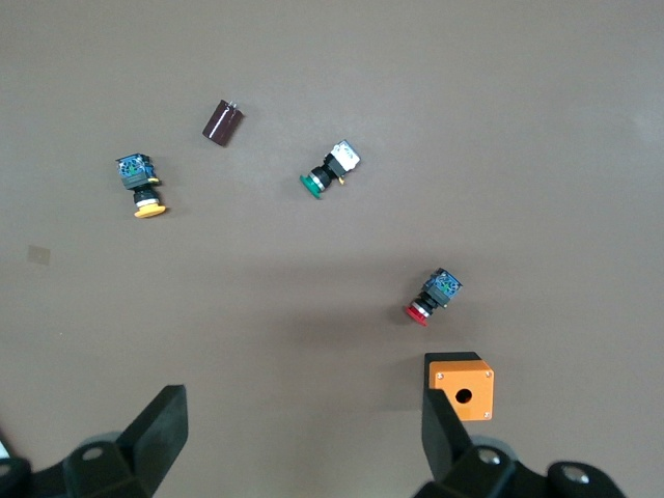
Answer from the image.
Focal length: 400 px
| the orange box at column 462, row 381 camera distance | 52.2 cm |
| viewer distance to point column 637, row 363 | 58.6 cm |
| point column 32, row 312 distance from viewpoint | 56.8 cm |
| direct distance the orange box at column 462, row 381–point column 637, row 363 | 28.7 cm |
